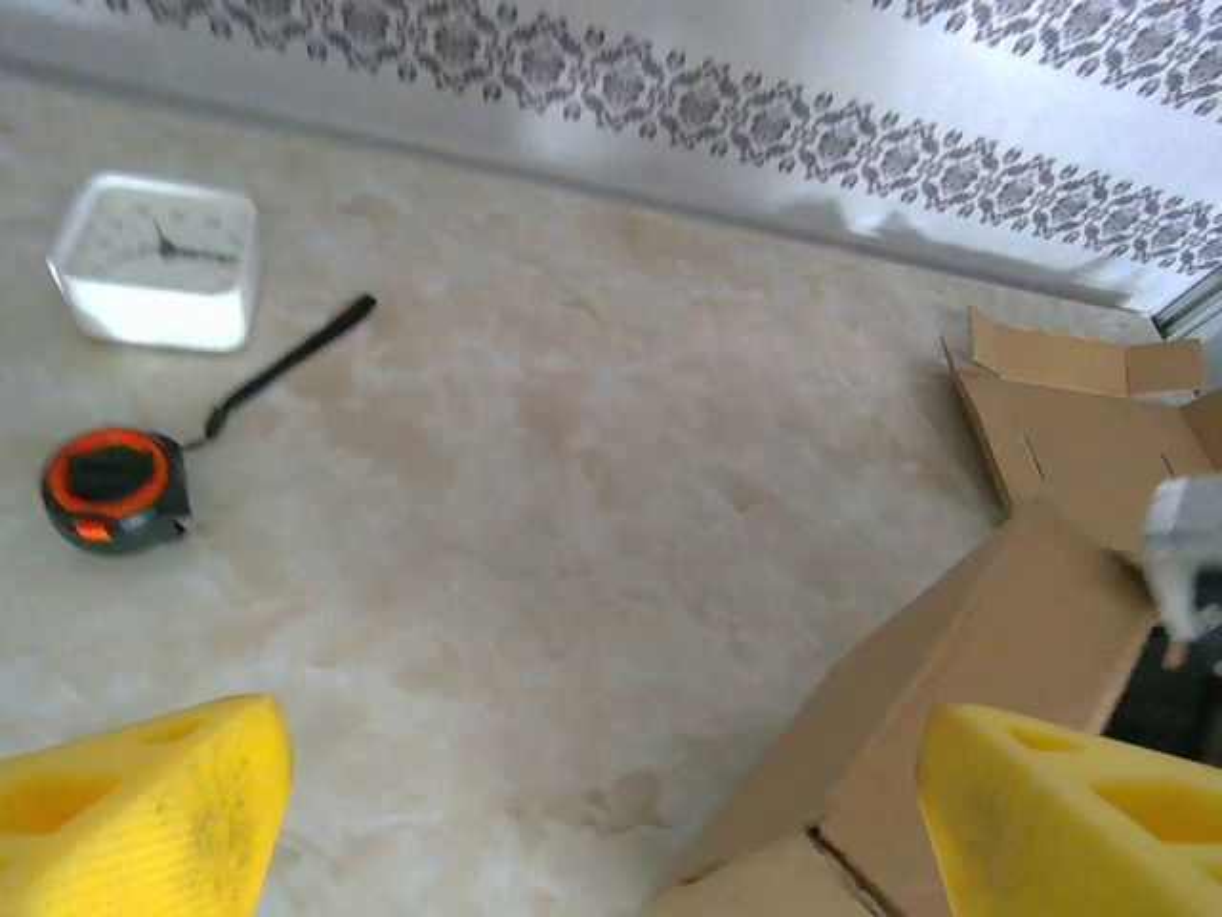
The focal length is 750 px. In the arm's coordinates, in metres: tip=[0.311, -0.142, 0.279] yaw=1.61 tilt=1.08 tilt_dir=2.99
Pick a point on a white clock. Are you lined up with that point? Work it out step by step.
White clock: at (151, 258)
Going straight down, the gripper lands at: (386, 896)
Error right in the image ≈ -0.168 m
Error up in the image ≈ 0.282 m
Image right, in the arm's axes = (cos(yaw), sin(yaw)) = (cos(1.61), sin(1.61)) = (-0.039, 0.999)
Image up, in the arm's axes = (-sin(yaw), cos(yaw)) = (-0.999, -0.039)
Move = error right * image right + error up * image up = -0.168 * (-0.039, 0.999) + 0.282 * (-0.999, -0.039) = (-0.275, -0.179) m
New position = tip + move = (0.311, -0.142) + (-0.275, -0.179) = (0.036, -0.321) m
Distance to move = sqrt((-0.275)^2 + (-0.179)^2) = 0.328 m
Lined up (within 0.02 m)? 0.328 >= 0.02, so no
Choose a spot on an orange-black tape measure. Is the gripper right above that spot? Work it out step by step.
Orange-black tape measure: at (115, 488)
Going straight down, the gripper lands at: (386, 896)
Error right in the image ≈ -0.141 m
Error up in the image ≈ 0.147 m
Image right, in the arm's axes = (cos(yaw), sin(yaw)) = (cos(1.61), sin(1.61)) = (-0.039, 0.999)
Image up, in the arm's axes = (-sin(yaw), cos(yaw)) = (-0.999, -0.039)
Move = error right * image right + error up * image up = -0.141 * (-0.039, 0.999) + 0.147 * (-0.999, -0.039) = (-0.141, -0.147) m
New position = tip + move = (0.311, -0.142) + (-0.141, -0.147) = (0.170, -0.289) m
Distance to move = sqrt((-0.141)^2 + (-0.147)^2) = 0.204 m
Lined up (within 0.02 m)? 0.204 >= 0.02, so no
